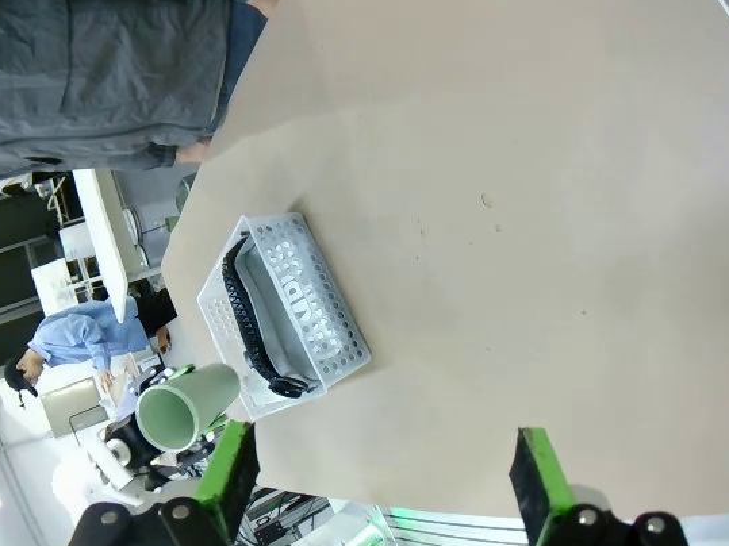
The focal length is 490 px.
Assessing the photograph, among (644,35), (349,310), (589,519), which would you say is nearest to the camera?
(589,519)

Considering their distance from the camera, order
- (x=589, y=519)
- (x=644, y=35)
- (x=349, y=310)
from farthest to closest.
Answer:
(x=349, y=310), (x=644, y=35), (x=589, y=519)

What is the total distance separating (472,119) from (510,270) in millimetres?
108

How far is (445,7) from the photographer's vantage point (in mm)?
301

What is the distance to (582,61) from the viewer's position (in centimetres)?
24.4

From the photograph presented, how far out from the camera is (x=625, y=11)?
0.689 feet

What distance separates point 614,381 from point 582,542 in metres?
0.24

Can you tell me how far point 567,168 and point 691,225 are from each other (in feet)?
0.28

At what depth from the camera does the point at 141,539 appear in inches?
3.30

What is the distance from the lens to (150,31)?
55.1 centimetres

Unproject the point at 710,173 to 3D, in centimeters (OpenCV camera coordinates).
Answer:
(17.8, -5.3, 20.7)

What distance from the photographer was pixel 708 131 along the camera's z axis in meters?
0.20

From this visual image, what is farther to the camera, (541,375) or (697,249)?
(541,375)

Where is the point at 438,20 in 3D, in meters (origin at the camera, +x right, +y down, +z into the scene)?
(0.052, -0.175, 0.311)

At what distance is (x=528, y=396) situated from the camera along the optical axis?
14.05 inches

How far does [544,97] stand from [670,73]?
3.27 inches

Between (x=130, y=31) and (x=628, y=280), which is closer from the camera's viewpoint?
(x=628, y=280)

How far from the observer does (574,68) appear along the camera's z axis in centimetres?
25.0

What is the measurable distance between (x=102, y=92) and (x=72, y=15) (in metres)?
0.12

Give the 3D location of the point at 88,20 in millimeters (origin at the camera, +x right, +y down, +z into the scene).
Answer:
(-341, -321, 494)

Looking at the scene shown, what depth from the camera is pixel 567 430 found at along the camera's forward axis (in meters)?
0.34

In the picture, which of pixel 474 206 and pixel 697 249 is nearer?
pixel 697 249

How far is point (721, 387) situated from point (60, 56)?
723 millimetres
